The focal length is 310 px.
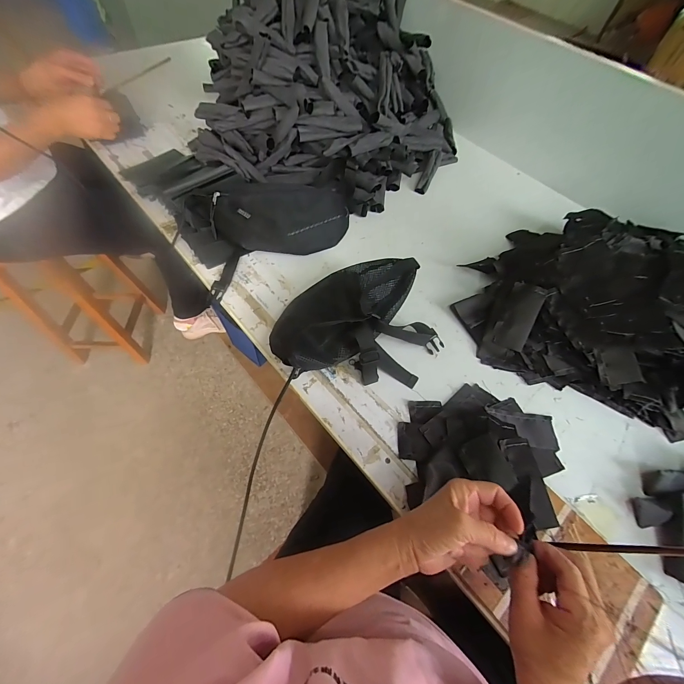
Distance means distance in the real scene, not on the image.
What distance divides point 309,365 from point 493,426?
285 mm

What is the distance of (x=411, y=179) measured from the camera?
78.0 centimetres

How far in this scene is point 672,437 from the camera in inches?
19.39

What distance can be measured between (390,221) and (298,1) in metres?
0.524

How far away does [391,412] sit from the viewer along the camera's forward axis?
494mm

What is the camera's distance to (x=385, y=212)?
0.729m

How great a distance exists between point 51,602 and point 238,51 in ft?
5.301

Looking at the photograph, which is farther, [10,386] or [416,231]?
[10,386]

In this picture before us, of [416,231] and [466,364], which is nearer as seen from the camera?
[466,364]

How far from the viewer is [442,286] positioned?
2.060 feet

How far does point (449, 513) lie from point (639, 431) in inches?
17.47

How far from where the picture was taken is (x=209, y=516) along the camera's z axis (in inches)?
40.27

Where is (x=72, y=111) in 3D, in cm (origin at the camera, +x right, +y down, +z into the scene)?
(-55.4, -47.4, 63.8)

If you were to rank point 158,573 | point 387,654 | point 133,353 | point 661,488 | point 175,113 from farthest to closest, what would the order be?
point 133,353 → point 158,573 → point 175,113 → point 661,488 → point 387,654

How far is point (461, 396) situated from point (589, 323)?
0.231 meters

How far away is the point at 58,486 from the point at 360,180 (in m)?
1.417

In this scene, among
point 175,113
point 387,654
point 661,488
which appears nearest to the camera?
point 387,654

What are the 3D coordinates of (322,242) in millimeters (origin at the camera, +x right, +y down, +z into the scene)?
(-39, -202, 631)

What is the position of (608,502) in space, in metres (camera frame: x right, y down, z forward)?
(0.383, 0.231, 0.446)

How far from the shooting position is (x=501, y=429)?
0.461m

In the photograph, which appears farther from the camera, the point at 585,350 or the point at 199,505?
the point at 199,505

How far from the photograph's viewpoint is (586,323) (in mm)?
495

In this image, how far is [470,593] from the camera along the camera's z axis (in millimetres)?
383
